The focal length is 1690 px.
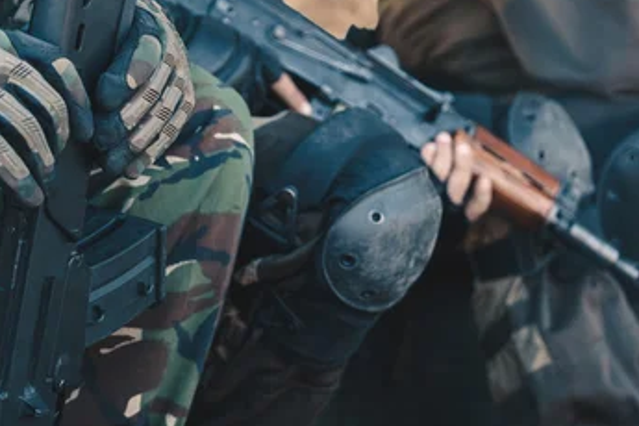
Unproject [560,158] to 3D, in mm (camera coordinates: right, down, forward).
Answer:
(378, -86, 2671)

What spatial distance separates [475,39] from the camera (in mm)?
2921

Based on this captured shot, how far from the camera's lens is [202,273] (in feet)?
6.40

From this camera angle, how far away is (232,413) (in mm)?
2274

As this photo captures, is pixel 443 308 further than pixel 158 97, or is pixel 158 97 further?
pixel 443 308

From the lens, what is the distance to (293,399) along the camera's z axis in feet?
7.55

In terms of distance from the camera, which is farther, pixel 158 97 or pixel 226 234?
pixel 226 234

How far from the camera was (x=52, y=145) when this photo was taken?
60.0 inches

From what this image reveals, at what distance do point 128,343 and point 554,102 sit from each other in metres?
1.05

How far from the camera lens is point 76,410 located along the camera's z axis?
6.20ft

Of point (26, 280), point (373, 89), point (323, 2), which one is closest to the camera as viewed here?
point (26, 280)

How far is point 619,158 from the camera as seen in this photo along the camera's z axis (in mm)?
2738

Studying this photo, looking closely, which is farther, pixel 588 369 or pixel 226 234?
pixel 588 369

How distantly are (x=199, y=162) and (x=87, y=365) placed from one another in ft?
0.87

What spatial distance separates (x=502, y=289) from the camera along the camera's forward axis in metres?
2.68

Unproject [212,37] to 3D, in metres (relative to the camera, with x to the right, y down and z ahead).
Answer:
(-0.16, -0.26, 2.51)

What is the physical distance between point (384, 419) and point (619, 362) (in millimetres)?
467

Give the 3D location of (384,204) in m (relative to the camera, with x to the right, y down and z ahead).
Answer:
(0.08, -0.01, 2.20)

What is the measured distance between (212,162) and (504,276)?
850mm

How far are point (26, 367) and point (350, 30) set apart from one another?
136 cm

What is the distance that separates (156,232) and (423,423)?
4.08 feet

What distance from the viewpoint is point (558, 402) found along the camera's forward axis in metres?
2.61

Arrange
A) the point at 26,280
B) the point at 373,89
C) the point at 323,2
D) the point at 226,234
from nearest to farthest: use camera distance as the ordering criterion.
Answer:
the point at 26,280, the point at 226,234, the point at 373,89, the point at 323,2
